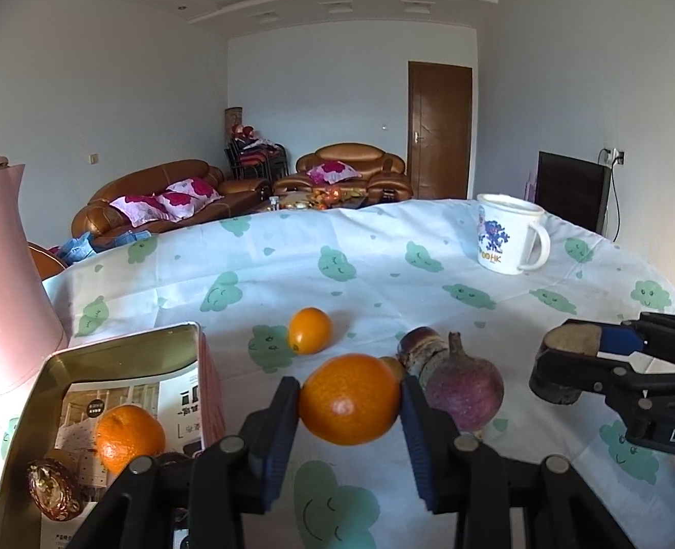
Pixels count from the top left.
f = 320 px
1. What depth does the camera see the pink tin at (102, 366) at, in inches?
about 7.6 inches
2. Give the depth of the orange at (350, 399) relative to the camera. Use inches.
about 3.9 inches
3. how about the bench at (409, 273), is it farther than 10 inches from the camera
yep
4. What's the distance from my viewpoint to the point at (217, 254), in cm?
about 37.4 centimeters
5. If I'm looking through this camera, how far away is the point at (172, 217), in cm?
about 224.1 centimeters
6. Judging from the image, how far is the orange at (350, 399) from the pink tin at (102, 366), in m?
about 0.221 meters
